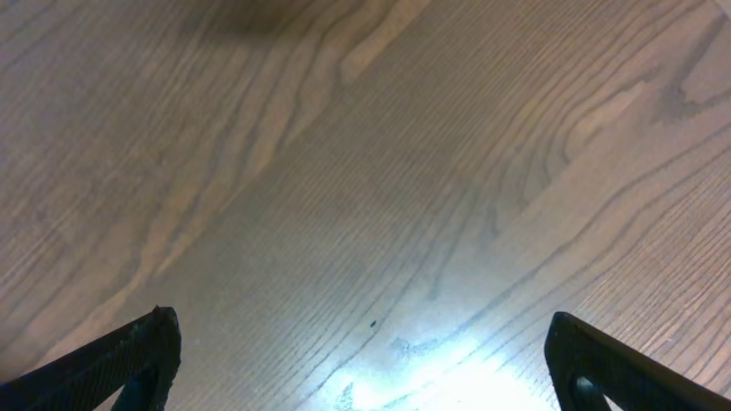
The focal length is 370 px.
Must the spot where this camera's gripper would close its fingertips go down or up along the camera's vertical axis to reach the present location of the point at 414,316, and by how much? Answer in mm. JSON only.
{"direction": "down", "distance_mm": 62}

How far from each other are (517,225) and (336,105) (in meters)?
0.185

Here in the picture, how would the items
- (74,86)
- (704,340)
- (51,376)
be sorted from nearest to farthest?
(51,376) → (74,86) → (704,340)

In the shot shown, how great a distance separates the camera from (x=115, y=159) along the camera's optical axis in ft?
0.981

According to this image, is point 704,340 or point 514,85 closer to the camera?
point 514,85

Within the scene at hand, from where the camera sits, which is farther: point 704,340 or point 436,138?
point 704,340

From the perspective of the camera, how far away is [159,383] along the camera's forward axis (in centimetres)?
8.6

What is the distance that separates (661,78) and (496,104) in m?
0.149

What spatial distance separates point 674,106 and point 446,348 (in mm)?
290

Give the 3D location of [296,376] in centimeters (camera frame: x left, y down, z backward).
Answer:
(5.6, 14.8, -31.7)

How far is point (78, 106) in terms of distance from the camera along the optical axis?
29.5 centimetres

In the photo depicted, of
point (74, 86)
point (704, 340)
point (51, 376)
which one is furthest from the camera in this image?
point (704, 340)

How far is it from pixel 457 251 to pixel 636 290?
0.553ft

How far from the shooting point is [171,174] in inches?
11.89

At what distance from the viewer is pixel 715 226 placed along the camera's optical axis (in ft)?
1.078

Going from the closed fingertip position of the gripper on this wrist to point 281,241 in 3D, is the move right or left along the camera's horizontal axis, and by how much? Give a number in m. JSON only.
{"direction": "left", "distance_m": 0.067}

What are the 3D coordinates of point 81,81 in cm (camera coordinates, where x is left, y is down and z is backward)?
(22.5, -9.8, -29.4)

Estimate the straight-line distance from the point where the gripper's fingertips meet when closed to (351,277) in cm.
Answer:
22.1

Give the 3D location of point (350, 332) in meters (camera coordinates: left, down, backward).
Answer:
(0.010, 0.110, -0.317)

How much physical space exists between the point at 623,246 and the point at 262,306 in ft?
1.048

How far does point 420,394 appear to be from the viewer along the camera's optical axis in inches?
12.73

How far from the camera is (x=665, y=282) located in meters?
0.329

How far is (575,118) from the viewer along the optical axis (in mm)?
316

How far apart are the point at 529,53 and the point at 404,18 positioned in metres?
0.109

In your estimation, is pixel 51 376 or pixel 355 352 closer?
pixel 51 376

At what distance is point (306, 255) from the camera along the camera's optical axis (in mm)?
311

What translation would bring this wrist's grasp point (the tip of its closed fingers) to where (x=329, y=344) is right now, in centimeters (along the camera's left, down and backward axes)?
(2.8, 8.5, -22.2)
